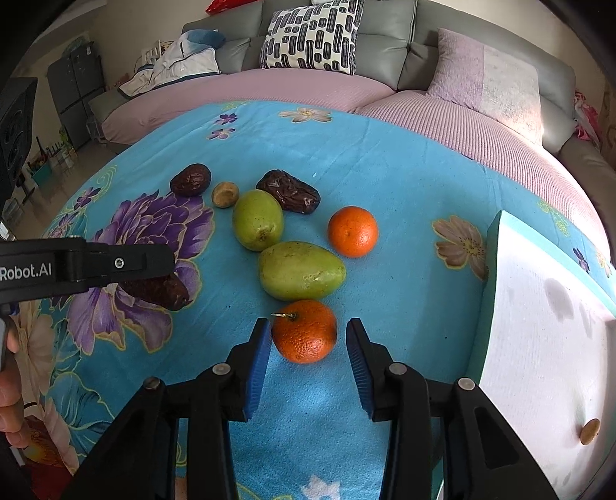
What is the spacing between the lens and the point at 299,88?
0.465 m

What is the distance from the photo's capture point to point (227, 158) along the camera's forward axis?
25.3 cm

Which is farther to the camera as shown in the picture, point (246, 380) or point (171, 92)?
point (171, 92)

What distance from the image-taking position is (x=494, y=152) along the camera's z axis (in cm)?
29.4

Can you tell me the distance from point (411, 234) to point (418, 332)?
3.31 inches

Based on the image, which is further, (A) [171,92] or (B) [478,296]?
(A) [171,92]

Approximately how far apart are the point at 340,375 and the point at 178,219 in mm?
184

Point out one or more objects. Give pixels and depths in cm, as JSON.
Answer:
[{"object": "dark date", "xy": [289, 191], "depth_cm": 18.2}, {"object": "green fruit", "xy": [300, 271], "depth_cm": 13.0}, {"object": "small tan round fruit", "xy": [225, 194], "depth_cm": 19.5}]

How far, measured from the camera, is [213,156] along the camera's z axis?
257 millimetres

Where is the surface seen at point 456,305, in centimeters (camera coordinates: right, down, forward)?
(10.5, 2.9, 14.0)

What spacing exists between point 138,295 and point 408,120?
1.564ft

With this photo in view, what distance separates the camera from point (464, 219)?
192mm

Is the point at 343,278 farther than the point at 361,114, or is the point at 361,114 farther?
the point at 361,114

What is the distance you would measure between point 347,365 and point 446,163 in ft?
0.902

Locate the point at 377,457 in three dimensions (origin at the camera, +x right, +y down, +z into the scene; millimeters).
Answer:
(37, 103, 90)

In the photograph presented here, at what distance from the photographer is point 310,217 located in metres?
0.190

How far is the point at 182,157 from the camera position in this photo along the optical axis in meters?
0.261

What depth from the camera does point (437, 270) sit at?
0.158 meters
